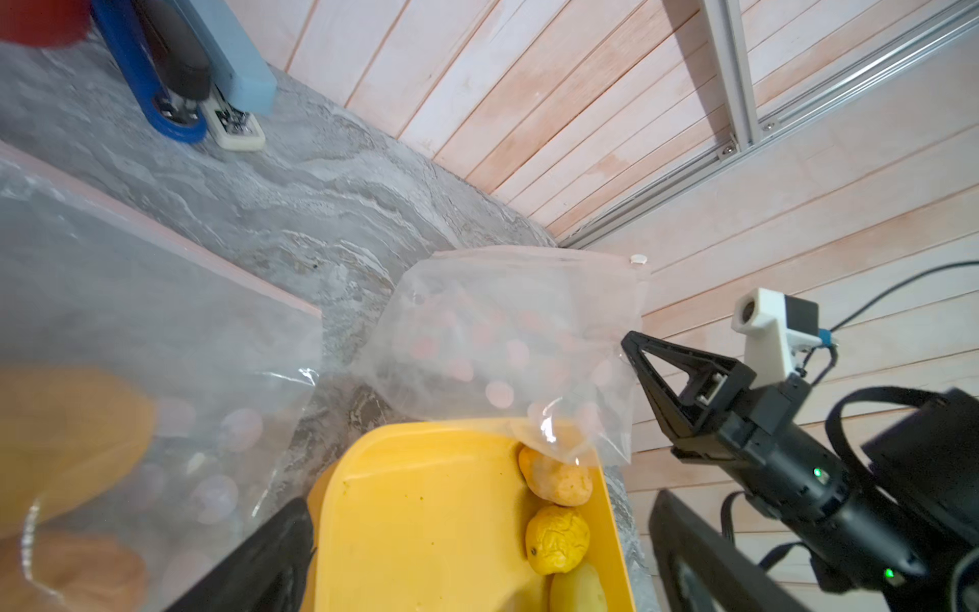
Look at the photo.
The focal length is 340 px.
Q1. does the yellow tray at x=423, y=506 fall within 0.1 meters of gripper tips
Answer yes or no.
A1. no

Q2. Left of the end effector or right of it, where's the plastic bag at x=161, y=355?
A2. left

Q3. Along the approach direction, how far must the gripper still advance to reach the plastic bag at x=161, y=355? Answer in meters.
A3. 0.118

